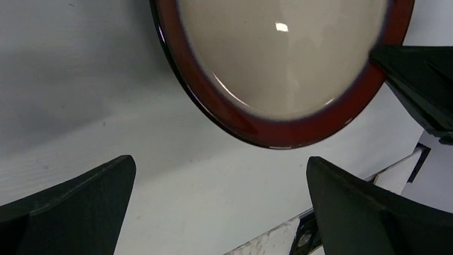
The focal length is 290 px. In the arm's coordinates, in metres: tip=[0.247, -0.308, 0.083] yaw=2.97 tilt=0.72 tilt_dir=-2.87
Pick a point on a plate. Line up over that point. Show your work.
Plate: at (269, 28)
Going straight down, the gripper lands at: (163, 111)
Gap right in the image ≈ 0.070 m
Gap up in the image ≈ 0.047 m
Image right, in the arm's axes = (cos(yaw), sin(yaw)) = (cos(2.97), sin(2.97)) = (-0.985, 0.171)
Image up, in the arm's axes = (-sin(yaw), cos(yaw)) = (-0.171, -0.985)
Move = gap right × image right + gap up × image up = 0.070 × (-0.985, 0.171) + 0.047 × (-0.171, -0.985) = (-0.077, -0.034) m
New position = tip + move = (0.247, -0.308) + (-0.077, -0.034) = (0.170, -0.342) m
Length of the move = √((-0.077)² + (-0.034)²) = 0.084 m
Lined up already (within 0.02 m)? 0.084 ≥ 0.02, so no
